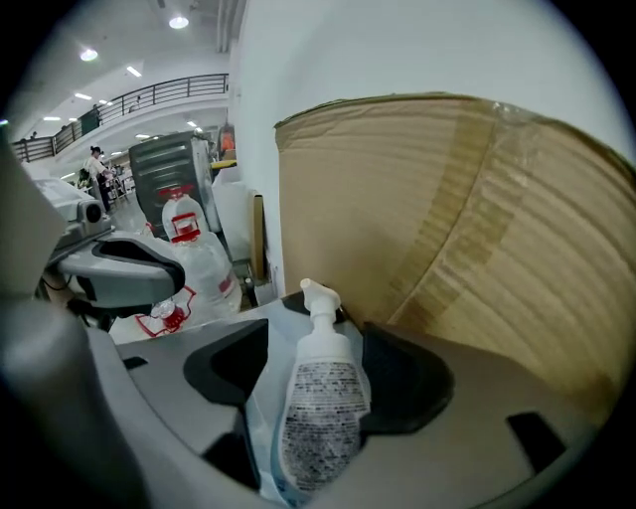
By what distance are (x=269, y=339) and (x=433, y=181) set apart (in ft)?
0.59

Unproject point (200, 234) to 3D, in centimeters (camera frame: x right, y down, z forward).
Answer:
(-47.8, -7.2, 52.7)

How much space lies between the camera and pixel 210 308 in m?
0.54

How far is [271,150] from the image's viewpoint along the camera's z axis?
368 mm

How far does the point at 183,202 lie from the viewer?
25.55 inches

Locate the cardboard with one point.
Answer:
[476, 219]

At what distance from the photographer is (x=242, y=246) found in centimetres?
92.6

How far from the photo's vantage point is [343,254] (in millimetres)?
148

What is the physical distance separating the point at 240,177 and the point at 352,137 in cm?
161.4

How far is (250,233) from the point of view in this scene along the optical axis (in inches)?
30.83

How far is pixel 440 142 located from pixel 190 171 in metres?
1.26

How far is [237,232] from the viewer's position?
2.849 feet

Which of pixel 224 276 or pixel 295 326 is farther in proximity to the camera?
pixel 224 276

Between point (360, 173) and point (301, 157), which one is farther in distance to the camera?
point (301, 157)

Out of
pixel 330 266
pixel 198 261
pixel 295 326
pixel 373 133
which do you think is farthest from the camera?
pixel 198 261

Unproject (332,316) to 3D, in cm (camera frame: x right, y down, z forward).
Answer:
(1.3, 5.4, 11.7)

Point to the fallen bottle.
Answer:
(319, 408)

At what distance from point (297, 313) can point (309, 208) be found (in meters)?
0.13

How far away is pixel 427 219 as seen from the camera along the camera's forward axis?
2.73 inches
